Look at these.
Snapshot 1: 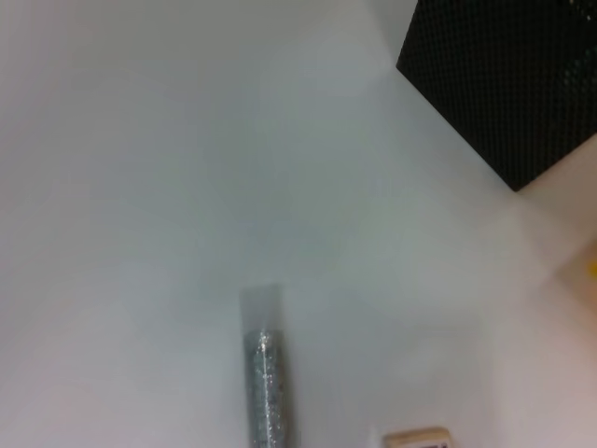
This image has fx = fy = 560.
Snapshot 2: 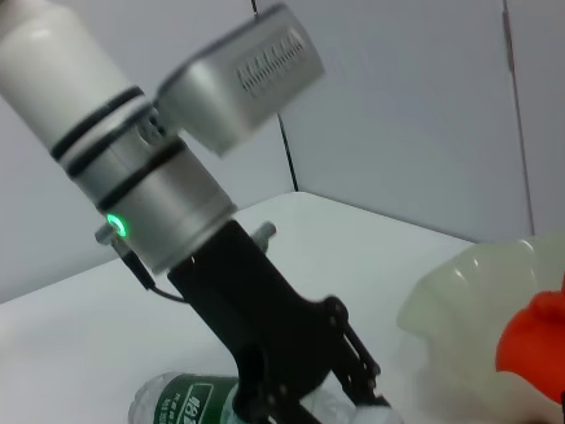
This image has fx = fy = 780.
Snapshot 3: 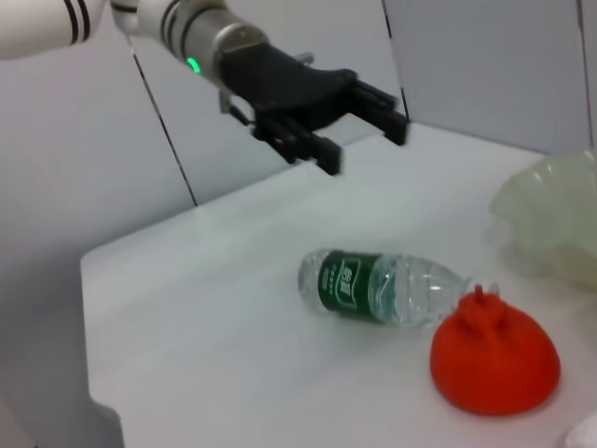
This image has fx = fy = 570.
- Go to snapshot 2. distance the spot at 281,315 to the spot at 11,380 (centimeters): 40
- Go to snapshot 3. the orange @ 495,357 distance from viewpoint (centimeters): 38
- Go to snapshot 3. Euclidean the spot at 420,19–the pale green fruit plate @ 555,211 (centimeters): 43
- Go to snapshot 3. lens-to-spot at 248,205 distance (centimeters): 89
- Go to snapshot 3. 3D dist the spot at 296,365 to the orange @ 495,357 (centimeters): 18
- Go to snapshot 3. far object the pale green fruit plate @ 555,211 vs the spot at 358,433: pale green fruit plate @ 555,211
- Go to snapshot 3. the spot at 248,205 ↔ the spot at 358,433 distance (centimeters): 52
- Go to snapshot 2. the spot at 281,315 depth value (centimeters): 39
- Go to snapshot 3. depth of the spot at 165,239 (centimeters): 85
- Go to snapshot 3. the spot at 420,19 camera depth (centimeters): 87
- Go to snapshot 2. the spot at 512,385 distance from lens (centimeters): 43
